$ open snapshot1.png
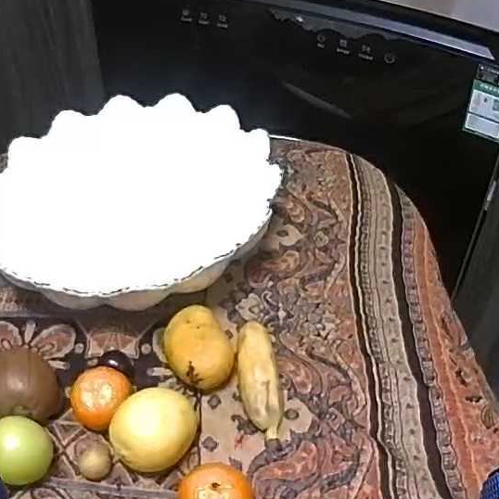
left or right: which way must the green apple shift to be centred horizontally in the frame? Right
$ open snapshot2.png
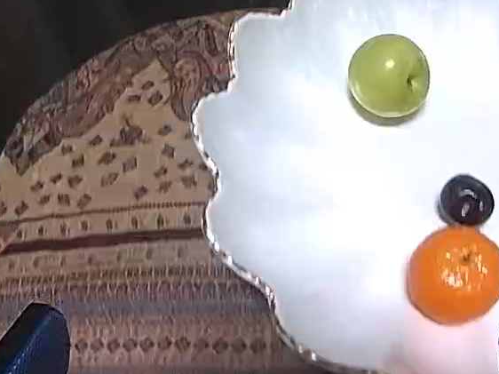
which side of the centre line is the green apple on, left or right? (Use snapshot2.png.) Right
